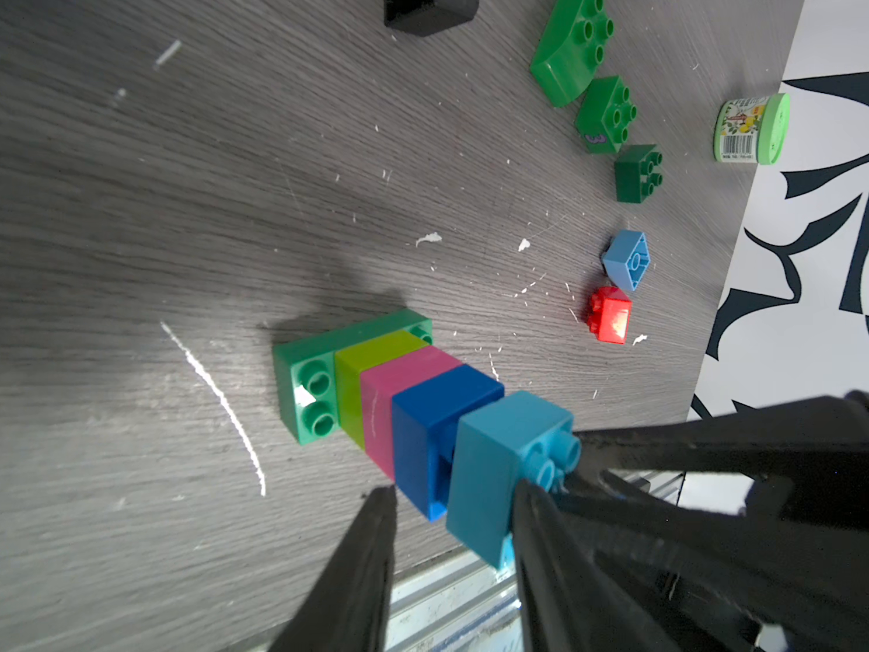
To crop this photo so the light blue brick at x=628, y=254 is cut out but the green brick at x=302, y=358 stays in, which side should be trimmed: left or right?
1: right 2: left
1
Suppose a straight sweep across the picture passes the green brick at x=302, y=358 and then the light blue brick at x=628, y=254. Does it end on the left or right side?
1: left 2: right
2
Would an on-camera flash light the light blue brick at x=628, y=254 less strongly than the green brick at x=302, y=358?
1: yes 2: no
1
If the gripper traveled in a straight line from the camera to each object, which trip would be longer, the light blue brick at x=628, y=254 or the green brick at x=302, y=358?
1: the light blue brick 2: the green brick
1
